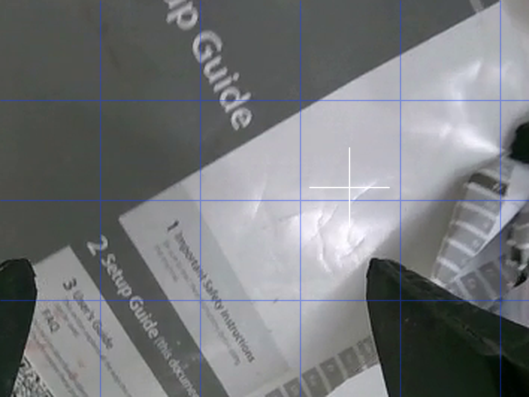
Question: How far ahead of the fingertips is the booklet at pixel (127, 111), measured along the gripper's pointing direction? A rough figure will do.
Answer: Approximately 6 cm

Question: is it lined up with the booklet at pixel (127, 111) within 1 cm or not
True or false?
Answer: False

